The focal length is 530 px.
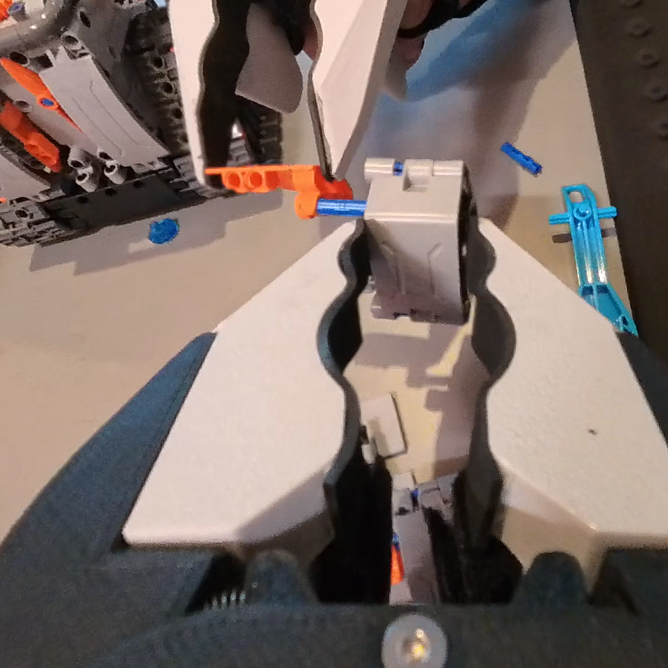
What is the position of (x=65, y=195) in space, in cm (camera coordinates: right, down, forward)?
(-13.4, -7.4, 29.4)

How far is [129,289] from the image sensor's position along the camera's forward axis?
0.997 ft

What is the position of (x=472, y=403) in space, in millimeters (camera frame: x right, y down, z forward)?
(57, 27, 213)

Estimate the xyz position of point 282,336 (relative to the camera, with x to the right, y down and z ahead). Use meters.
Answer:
(-0.008, 0.000, 0.096)

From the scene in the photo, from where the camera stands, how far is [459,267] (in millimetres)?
138

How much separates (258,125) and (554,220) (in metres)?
0.177

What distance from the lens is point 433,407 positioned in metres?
0.219

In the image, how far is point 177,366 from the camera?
0.093m

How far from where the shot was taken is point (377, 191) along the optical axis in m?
0.138

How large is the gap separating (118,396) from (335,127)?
0.609ft

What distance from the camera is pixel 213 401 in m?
0.086

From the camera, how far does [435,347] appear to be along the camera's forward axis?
0.747 ft

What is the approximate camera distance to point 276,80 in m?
0.203

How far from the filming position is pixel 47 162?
0.278 metres
